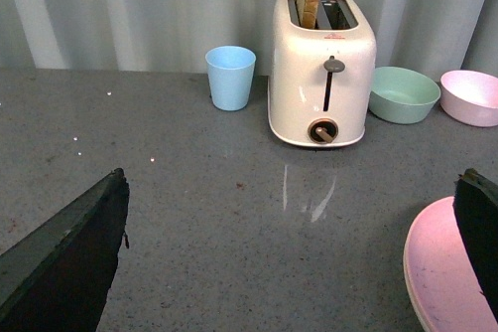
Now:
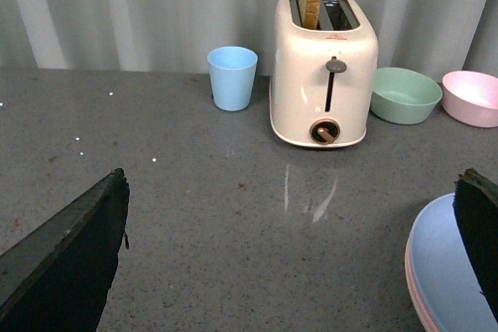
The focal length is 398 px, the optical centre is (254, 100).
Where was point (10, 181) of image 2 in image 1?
[8, 181]
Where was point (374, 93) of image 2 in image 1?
[372, 93]
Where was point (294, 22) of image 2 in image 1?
[292, 21]
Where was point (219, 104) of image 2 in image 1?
[218, 104]
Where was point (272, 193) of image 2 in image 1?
[270, 193]
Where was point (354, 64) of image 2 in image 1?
[352, 63]
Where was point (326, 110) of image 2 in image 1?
[325, 110]
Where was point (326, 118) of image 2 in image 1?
[325, 118]
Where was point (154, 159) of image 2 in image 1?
[152, 159]
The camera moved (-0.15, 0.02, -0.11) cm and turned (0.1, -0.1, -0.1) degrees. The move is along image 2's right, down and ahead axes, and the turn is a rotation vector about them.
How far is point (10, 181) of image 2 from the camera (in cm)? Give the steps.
Match in image 1: (8, 181)
Lens distortion: small
Without the rotation = (8, 181) rotated by (-0.1, 0.1, 0.1) degrees = (9, 181)
Shift in x = 9 - 10 = -1 px, too small to triangulate
Depth: about 49.4 cm
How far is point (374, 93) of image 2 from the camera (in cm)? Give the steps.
Match in image 1: (372, 93)
Lens distortion: small
Without the rotation = (372, 93) rotated by (-0.1, 0.1, 0.1) degrees = (373, 94)
Shift in x = 373 - 374 = -1 px, too small to triangulate
Depth: about 63.4 cm
